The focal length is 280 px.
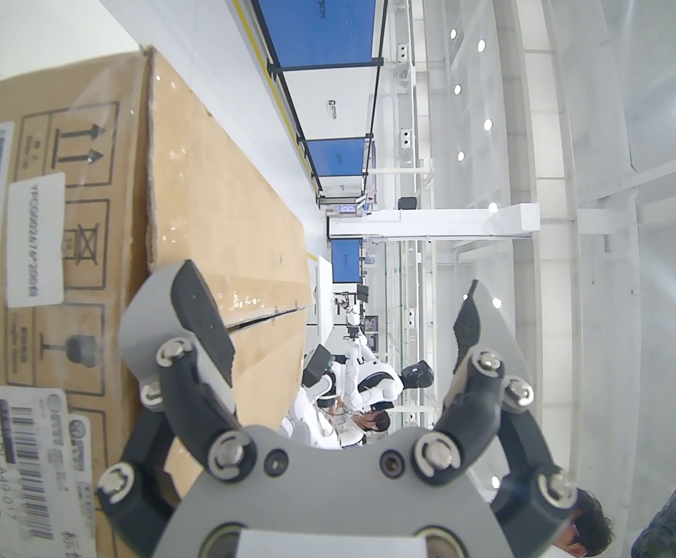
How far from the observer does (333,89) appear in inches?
113.96

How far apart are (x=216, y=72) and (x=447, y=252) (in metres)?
5.56

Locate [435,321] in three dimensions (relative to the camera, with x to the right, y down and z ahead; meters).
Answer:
(2.178, 0.960, 6.218)

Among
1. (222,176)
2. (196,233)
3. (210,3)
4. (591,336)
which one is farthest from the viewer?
(591,336)

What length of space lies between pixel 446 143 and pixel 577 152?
8.269 ft

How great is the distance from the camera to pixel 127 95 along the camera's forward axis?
0.09 meters

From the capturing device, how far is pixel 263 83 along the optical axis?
8.066 feet

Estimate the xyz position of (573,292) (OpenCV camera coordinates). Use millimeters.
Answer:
(3466, 207, 3969)

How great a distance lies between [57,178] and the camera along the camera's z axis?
95mm

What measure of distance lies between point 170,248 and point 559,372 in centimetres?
528.2

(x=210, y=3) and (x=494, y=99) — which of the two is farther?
(x=494, y=99)

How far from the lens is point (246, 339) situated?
180 millimetres

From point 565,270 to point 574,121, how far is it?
2165 millimetres

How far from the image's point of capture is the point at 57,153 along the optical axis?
0.312ft

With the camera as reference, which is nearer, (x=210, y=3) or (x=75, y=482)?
(x=75, y=482)

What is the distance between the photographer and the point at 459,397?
7.7cm

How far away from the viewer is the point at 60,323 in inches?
3.71

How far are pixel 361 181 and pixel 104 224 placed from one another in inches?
214.95

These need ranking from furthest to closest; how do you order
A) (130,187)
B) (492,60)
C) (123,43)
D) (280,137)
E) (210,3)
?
(492,60)
(280,137)
(210,3)
(123,43)
(130,187)

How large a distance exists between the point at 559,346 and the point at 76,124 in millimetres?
5241

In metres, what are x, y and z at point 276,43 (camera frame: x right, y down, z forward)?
(-0.551, -2.107, 2.299)

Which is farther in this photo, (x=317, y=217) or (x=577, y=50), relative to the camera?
(x=317, y=217)

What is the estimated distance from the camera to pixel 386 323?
6.61 metres
